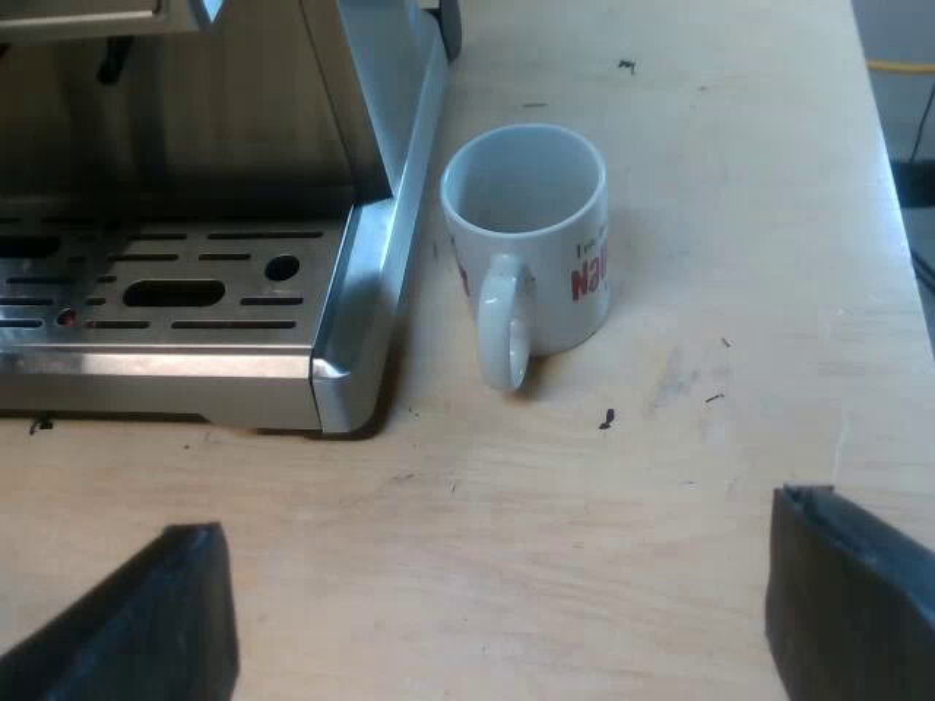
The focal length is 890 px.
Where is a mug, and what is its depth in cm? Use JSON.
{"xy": [528, 256], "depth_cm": 42.4}
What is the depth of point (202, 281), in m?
0.477
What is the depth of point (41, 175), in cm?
52.1
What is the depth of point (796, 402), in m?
0.452
